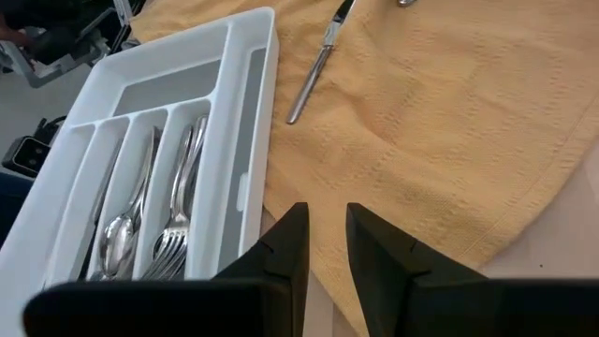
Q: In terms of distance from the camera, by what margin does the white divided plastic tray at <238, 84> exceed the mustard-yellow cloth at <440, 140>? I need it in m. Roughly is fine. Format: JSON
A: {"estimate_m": 0.11}
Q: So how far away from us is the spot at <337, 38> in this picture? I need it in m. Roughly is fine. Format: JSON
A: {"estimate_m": 0.36}
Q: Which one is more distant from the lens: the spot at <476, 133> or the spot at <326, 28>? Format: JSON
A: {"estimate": "spot at <326, 28>"}
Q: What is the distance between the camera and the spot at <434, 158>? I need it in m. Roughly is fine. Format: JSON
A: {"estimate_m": 0.26}
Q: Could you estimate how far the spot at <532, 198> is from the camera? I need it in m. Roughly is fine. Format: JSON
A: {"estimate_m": 0.22}
